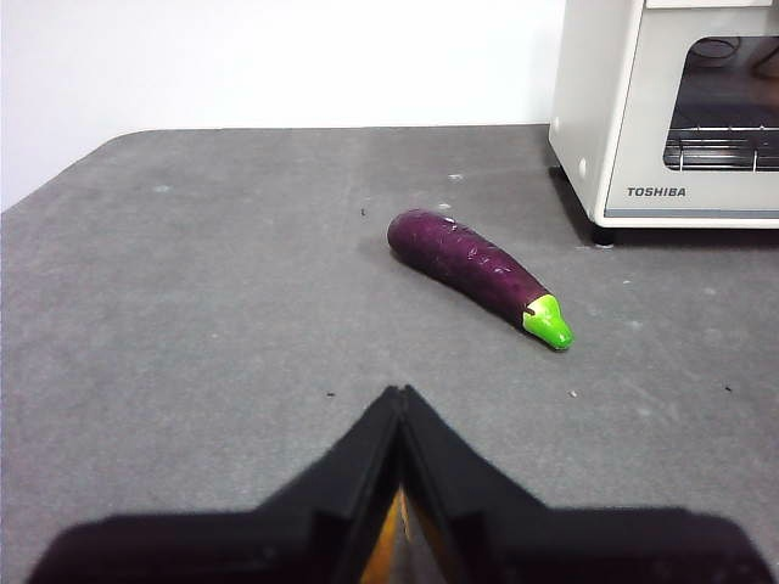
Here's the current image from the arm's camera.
In order to align with the eggplant at (x=429, y=240), should the arm translate left or right? -> Right.
Along the approach axis only, how far from the fingertips to the eggplant at (x=429, y=240)? -> About 10.7 inches.
